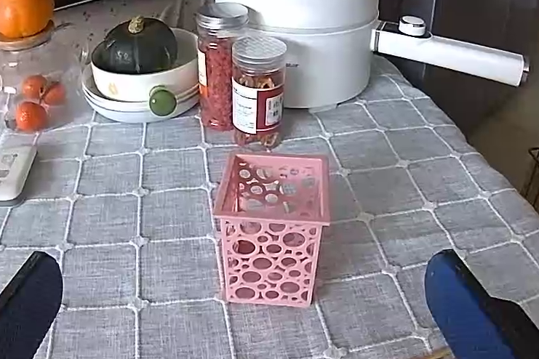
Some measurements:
Pushing the pink perforated basket @ x=252, y=220 to the squash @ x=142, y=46 moves it, in depth from the camera, farther
To place the squash at the pink perforated basket @ x=252, y=220, the robot would have to move it horizontally to the right in the image.
The squash is the target; the vertical direction the pink perforated basket @ x=252, y=220 needs to travel in the image is up.
